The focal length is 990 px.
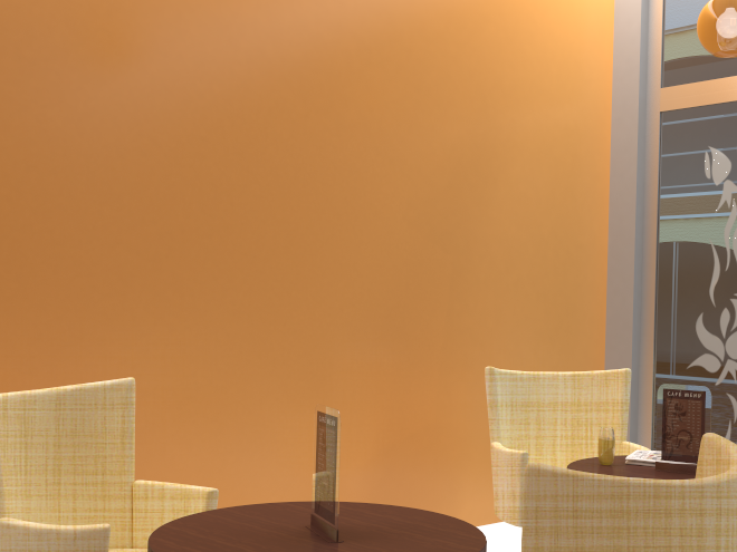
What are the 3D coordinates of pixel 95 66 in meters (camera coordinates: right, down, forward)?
(-1.06, -0.82, 3.96)

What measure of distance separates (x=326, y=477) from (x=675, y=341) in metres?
3.68

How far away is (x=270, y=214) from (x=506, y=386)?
135 cm

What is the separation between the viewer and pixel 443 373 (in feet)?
16.9

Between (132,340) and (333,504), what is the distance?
1.75 m

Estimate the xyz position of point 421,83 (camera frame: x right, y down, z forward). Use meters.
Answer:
(0.27, -0.98, 5.05)

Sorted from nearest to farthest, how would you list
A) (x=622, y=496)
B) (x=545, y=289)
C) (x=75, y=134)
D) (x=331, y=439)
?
(x=622, y=496) → (x=331, y=439) → (x=75, y=134) → (x=545, y=289)

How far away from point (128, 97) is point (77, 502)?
5.38ft

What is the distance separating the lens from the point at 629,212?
19.5ft

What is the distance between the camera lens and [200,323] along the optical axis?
4242 mm

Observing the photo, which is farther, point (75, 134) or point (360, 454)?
point (360, 454)

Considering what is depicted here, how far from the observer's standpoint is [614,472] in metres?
3.68

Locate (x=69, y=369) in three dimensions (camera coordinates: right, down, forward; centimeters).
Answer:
(-114, 36, 388)

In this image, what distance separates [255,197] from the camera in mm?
4420

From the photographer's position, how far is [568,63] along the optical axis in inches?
229

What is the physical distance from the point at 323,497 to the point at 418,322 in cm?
246

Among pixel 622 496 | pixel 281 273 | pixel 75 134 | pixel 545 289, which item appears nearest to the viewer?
pixel 622 496

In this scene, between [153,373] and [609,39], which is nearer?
[153,373]

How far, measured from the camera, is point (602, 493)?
5.52 ft

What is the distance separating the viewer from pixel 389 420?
16.1ft

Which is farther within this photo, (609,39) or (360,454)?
(609,39)

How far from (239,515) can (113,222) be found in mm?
1612

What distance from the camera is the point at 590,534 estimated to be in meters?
1.69
